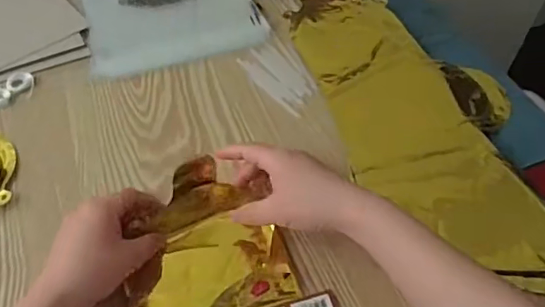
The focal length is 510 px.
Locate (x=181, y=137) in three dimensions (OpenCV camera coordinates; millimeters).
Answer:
(-94, -18, 519)

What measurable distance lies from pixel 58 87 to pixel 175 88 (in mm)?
128

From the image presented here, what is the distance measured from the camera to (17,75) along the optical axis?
21.52 inches

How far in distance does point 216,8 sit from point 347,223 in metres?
0.372

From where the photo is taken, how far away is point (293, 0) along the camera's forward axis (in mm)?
651

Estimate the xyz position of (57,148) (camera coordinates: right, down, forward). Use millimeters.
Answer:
(-214, -7, 501)

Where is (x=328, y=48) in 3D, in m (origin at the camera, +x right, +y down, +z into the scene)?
(0.067, -0.128, 0.604)

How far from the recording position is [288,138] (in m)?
0.522

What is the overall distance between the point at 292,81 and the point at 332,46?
0.083m

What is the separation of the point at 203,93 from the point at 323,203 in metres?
0.217

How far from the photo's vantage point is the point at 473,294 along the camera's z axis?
335 mm

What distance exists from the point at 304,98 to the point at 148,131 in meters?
0.170

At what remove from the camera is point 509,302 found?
321 mm

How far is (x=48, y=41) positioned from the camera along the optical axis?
0.584 m

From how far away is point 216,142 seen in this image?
20.27 inches

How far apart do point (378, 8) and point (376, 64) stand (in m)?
0.106

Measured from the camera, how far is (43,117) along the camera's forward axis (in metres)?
0.521

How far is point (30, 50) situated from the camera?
572 mm
